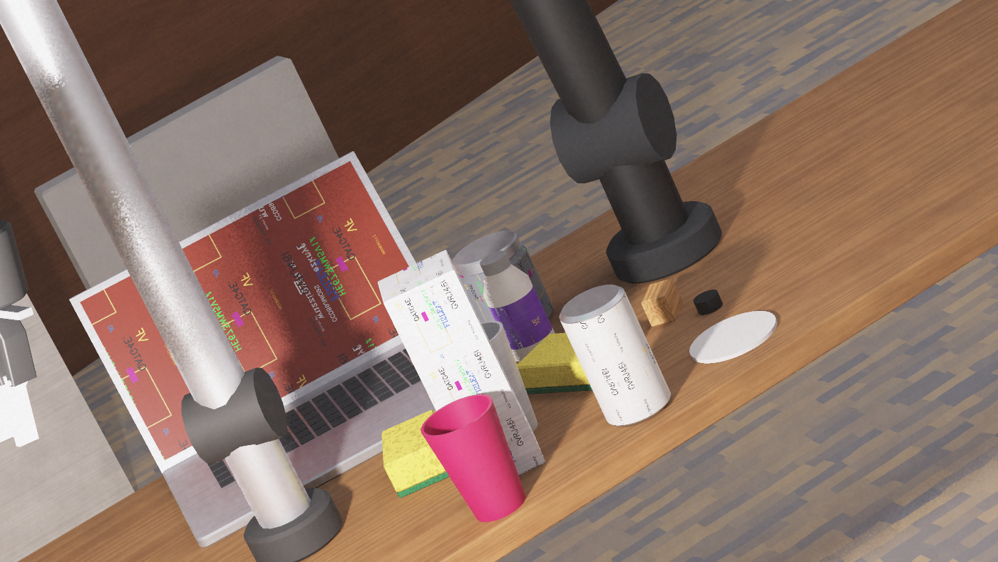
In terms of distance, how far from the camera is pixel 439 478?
236.0 centimetres

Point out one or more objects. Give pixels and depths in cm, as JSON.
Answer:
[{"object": "box", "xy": [454, 347], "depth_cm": 224.9}, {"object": "laptop", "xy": [282, 323], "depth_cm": 271.4}]

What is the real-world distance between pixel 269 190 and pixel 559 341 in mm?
1686

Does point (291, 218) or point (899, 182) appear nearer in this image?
point (899, 182)

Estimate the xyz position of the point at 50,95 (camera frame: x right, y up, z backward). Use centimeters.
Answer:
(-40.3, 16.7, -219.5)

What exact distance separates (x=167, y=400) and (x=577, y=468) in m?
0.619

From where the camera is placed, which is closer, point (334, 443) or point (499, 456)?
point (499, 456)

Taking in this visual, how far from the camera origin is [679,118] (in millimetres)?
5123

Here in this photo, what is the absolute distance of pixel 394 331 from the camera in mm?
2721

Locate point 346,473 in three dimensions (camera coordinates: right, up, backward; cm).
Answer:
(-15.5, -19.6, -247.8)

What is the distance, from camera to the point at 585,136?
255.9 centimetres

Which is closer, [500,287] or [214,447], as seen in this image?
[214,447]

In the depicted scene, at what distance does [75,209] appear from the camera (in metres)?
3.951

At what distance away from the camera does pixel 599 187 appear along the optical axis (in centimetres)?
493.8

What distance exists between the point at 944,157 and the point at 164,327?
0.850 metres

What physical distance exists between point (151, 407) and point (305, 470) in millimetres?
268

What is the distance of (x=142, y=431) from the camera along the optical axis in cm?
268.1

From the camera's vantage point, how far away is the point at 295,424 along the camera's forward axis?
8.620 ft
